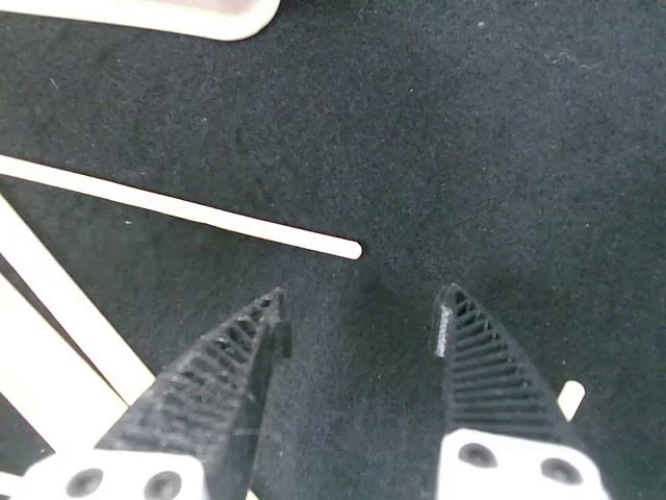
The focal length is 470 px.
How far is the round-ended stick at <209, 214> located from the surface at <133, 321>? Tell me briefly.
As the crow flies, the round-ended stick at <209, 214> to the surface at <133, 321> is 43 millimeters.
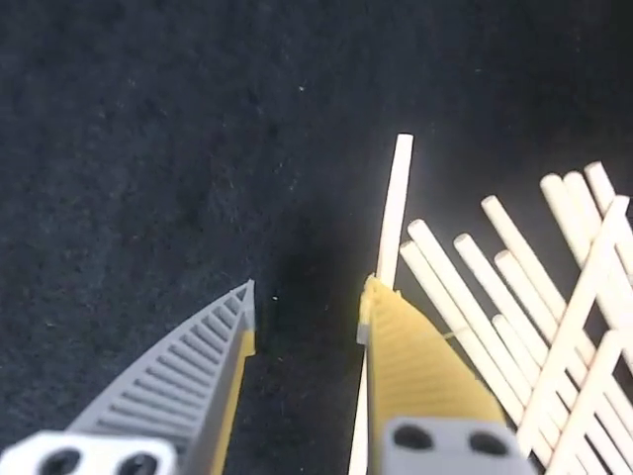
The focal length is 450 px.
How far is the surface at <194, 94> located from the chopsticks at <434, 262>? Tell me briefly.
As the crow flies, the surface at <194, 94> to the chopsticks at <434, 262> is 86 millimeters.
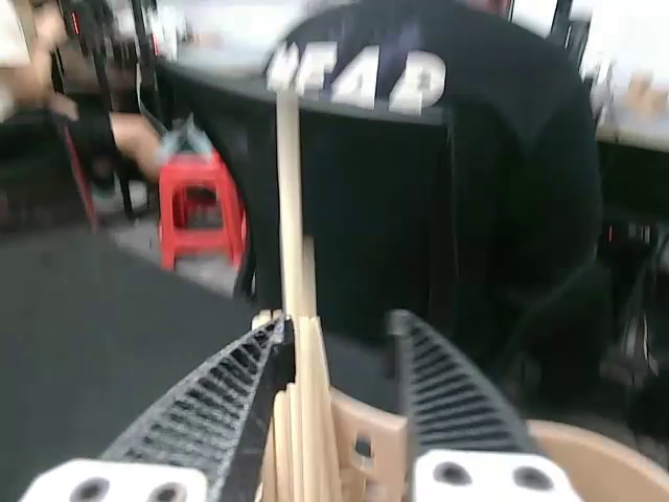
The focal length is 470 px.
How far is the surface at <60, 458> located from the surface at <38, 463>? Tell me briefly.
As the crow flies, the surface at <60, 458> to the surface at <38, 463> is 14 millimeters.
